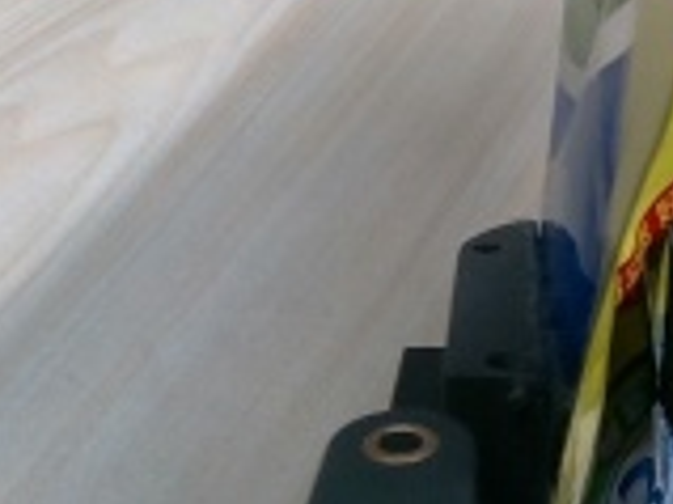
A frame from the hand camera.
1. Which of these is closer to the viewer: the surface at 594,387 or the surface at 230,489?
the surface at 594,387
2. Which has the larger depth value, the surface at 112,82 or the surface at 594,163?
the surface at 112,82
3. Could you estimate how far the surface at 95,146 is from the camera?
around 9.8 in
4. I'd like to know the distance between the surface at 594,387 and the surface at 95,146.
around 7.2 in
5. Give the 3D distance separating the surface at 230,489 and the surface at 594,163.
around 4.8 in
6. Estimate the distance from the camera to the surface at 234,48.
around 11.0 in
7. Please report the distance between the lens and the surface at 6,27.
around 10.7 in
